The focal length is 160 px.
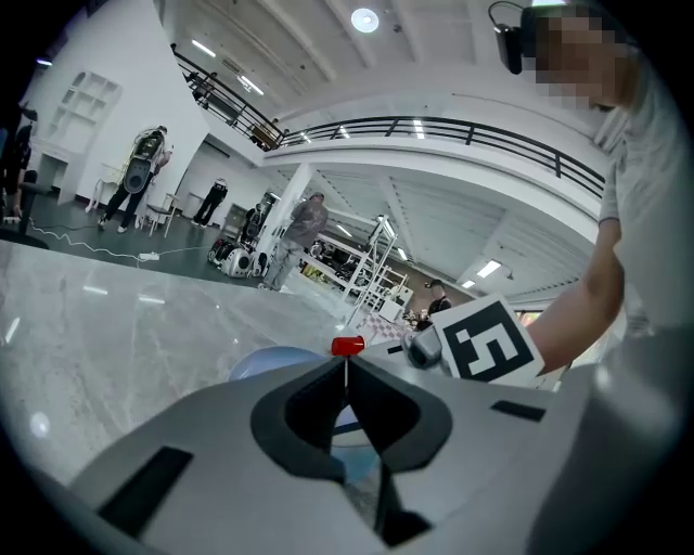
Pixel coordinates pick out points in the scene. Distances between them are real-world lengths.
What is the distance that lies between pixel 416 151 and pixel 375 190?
1594 millimetres

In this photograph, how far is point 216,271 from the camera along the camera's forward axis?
2.046m

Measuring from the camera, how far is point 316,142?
2.615 meters

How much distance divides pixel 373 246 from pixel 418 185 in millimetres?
1410

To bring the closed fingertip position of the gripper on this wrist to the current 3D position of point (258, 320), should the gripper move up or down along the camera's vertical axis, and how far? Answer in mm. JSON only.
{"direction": "down", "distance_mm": 63}

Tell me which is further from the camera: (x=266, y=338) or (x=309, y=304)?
(x=309, y=304)

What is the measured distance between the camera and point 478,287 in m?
4.077

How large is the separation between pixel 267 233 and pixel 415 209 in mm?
2985

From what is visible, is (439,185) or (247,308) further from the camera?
(439,185)

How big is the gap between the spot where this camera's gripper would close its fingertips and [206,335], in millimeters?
306

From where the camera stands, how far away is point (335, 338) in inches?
16.82

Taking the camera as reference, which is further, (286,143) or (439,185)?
(286,143)

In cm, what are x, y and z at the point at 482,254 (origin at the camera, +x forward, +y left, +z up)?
(288.0, -290.5, 45.3)

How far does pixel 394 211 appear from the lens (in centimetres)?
342.6

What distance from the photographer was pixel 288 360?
29.4 centimetres

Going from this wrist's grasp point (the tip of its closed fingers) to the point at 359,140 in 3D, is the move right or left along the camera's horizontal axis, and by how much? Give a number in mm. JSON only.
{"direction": "right", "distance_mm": 206}

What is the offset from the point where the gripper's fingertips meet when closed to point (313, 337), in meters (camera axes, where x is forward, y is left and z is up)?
(0.346, 0.100, -0.129)

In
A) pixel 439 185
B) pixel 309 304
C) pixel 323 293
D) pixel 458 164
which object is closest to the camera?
pixel 309 304

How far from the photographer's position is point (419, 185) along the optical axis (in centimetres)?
231.0

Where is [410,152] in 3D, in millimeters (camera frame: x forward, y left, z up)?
(1720, -830, 1576)

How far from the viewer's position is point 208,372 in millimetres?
184

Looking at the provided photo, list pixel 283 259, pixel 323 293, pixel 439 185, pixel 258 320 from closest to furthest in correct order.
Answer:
pixel 258 320 → pixel 439 185 → pixel 283 259 → pixel 323 293

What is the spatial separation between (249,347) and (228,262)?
7.657 feet

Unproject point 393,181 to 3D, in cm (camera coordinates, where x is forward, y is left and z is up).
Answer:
(257.3, -83.2, 164.4)

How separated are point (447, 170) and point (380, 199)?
216.4 centimetres

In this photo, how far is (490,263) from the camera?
2.473 meters

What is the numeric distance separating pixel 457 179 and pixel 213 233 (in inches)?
212.95
